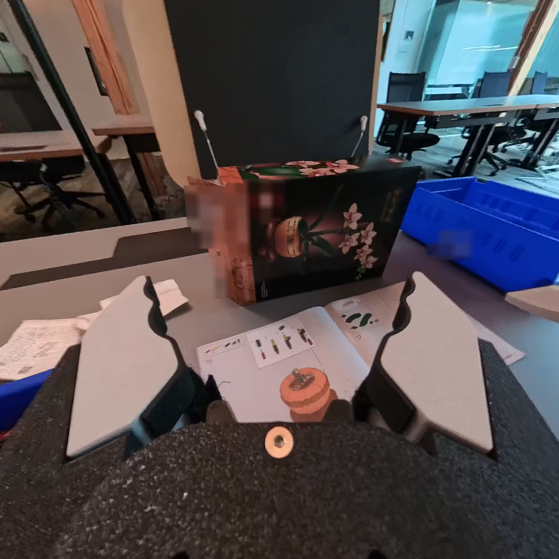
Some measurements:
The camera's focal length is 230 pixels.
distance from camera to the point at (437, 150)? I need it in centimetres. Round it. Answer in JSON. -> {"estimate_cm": 389}
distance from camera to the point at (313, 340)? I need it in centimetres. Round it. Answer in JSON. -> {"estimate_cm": 32}
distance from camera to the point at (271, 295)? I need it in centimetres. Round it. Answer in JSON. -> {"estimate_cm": 38}
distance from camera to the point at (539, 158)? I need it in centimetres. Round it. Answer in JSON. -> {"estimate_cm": 296}
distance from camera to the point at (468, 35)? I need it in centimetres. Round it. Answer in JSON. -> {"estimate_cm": 387}
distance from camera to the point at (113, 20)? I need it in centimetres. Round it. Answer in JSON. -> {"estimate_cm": 272}
